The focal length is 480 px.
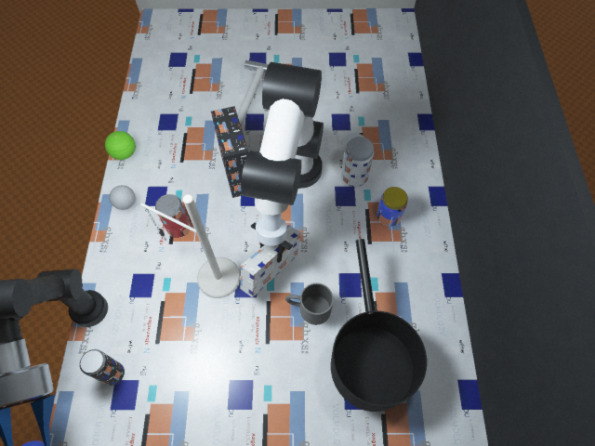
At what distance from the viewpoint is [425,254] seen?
1.253 m

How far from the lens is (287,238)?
1147 mm

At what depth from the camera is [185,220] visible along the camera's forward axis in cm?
123.0

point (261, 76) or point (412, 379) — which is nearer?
point (412, 379)

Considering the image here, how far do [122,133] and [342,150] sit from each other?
62.8 centimetres

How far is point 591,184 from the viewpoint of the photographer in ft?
7.633

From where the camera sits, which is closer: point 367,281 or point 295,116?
point 295,116

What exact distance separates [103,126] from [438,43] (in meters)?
1.786

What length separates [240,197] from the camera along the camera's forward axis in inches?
52.48

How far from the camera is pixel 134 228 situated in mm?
1288

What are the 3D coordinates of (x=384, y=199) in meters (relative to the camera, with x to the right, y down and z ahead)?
(0.219, -0.060, 1.212)

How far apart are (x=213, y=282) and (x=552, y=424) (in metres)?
0.775

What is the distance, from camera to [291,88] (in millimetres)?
931

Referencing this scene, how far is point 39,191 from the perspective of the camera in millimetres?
2306

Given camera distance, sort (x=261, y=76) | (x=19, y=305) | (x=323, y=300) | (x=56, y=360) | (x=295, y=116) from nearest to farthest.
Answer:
(x=19, y=305)
(x=295, y=116)
(x=323, y=300)
(x=261, y=76)
(x=56, y=360)

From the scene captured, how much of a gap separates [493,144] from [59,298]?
3.177ft

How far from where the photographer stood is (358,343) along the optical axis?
114.0cm

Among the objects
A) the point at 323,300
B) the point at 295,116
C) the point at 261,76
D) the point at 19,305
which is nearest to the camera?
the point at 19,305

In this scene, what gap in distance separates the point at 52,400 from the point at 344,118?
3.453 feet

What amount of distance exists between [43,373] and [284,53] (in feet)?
3.876

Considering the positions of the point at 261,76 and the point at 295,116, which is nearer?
the point at 295,116

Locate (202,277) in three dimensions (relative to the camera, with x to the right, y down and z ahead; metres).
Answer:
(-0.240, 0.137, 1.207)

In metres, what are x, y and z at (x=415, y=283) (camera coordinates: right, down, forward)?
(0.297, 0.154, 1.214)
